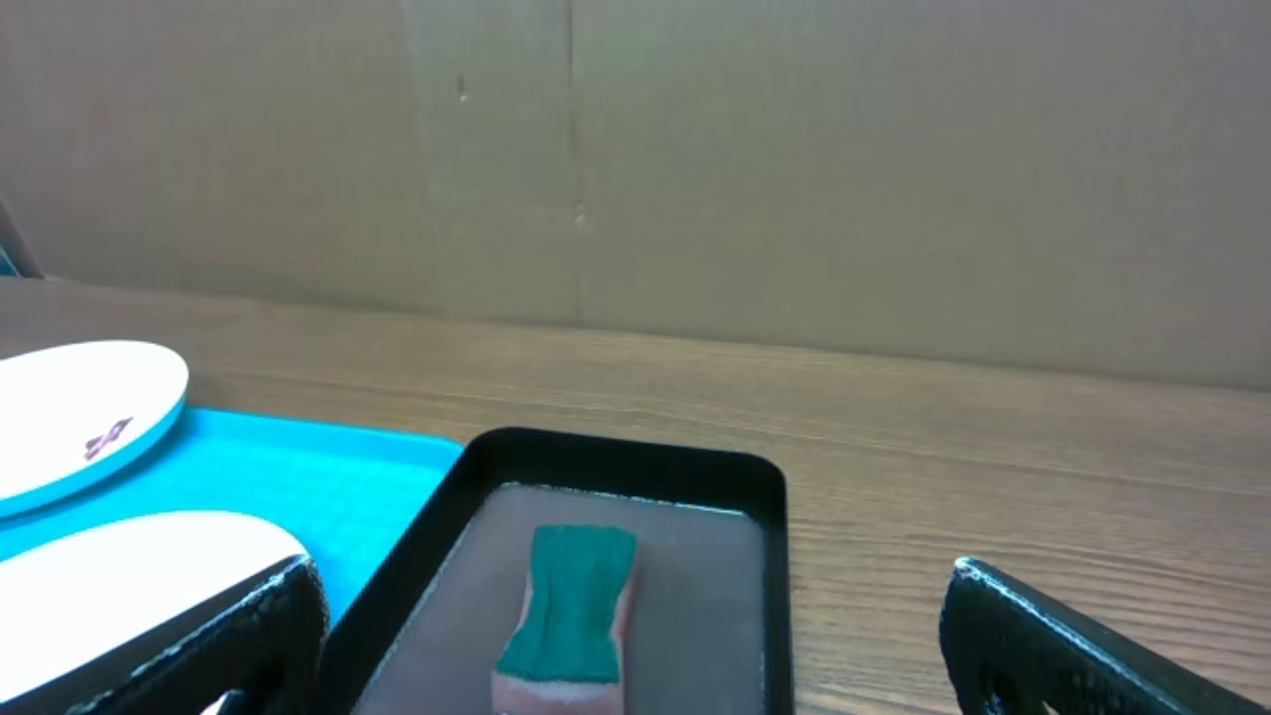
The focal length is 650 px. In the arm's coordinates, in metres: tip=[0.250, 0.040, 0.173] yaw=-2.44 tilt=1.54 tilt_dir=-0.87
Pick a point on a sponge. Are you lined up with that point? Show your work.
Sponge: at (559, 668)
Spot straight below the gripper: below the picture
Offset right in the picture ≈ -0.026 m
Offset up in the picture ≈ 0.109 m
Picture right, in the arm's axes = (cos(yaw), sin(yaw)) = (cos(-2.44), sin(-2.44)) = (-0.764, -0.645)
Picture up, in the arm's axes = (-sin(yaw), cos(yaw)) = (0.645, -0.764)
Move = offset right × picture right + offset up × picture up = -0.026 × (-0.764, -0.645) + 0.109 × (0.645, -0.764) = (0.090, -0.067) m
New position = tip + move = (0.250, 0.040) + (0.090, -0.067) = (0.340, -0.027) m
Distance to move = √(0.090² + (-0.067)²) = 0.112 m
Lined up (within 0.02 m)? 0.112 ≥ 0.02, so no
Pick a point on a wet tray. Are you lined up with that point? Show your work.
Wet tray: at (418, 642)
Spot straight below the gripper: below the picture
Offset right in the picture ≈ -0.097 m
Offset up in the picture ≈ 0.141 m
Picture right, in the arm's axes = (cos(yaw), sin(yaw)) = (cos(-2.44), sin(-2.44)) = (-0.764, -0.645)
Picture up, in the arm's axes = (-sin(yaw), cos(yaw)) = (0.645, -0.764)
Move = offset right × picture right + offset up × picture up = -0.097 × (-0.764, -0.645) + 0.141 × (0.645, -0.764) = (0.165, -0.045) m
New position = tip + move = (0.250, 0.040) + (0.165, -0.045) = (0.415, -0.005) m
Distance to move = √(0.165² + (-0.045)²) = 0.171 m
Lined up (within 0.02 m)? 0.171 ≥ 0.02, so no
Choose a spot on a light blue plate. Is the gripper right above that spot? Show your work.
Light blue plate: at (332, 479)
Spot straight below the gripper: below the picture
Offset right in the picture ≈ -0.192 m
Offset up in the picture ≈ 0.270 m
Picture right, in the arm's axes = (cos(yaw), sin(yaw)) = (cos(-2.44), sin(-2.44)) = (-0.764, -0.645)
Picture up, in the arm's axes = (-sin(yaw), cos(yaw)) = (0.645, -0.764)
Move = offset right × picture right + offset up × picture up = -0.192 × (-0.764, -0.645) + 0.270 × (0.645, -0.764) = (0.321, -0.082) m
New position = tip + move = (0.250, 0.040) + (0.321, -0.082) = (0.571, -0.042) m
Distance to move = √(0.321² + (-0.082)²) = 0.331 m
Lined up (within 0.02 m)? 0.331 ≥ 0.02, so no
